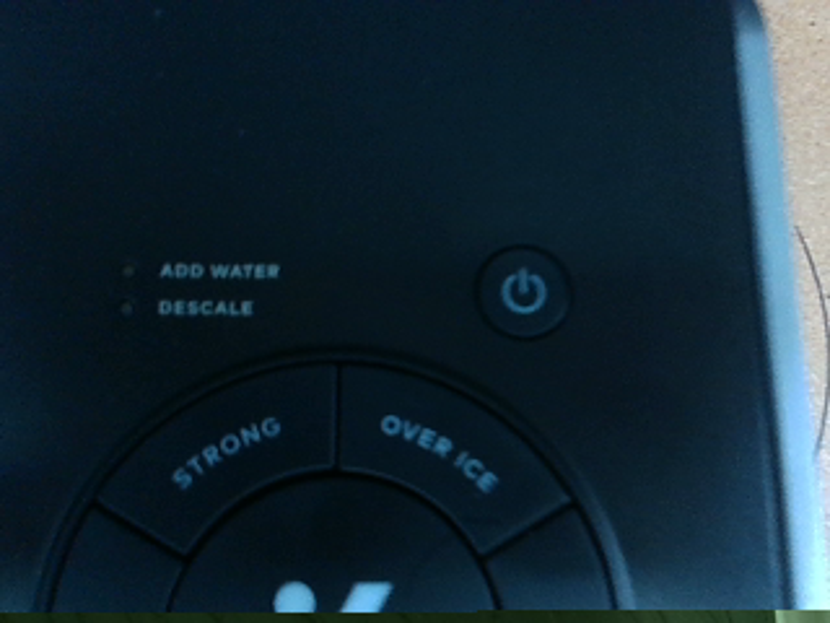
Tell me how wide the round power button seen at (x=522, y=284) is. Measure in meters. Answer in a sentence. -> From the image, the width of the round power button seen at (x=522, y=284) is estimated at 0.011 m.
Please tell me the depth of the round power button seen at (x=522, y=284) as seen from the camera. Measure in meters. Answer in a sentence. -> The round power button seen at (x=522, y=284) sits 0.102 m from the camera.
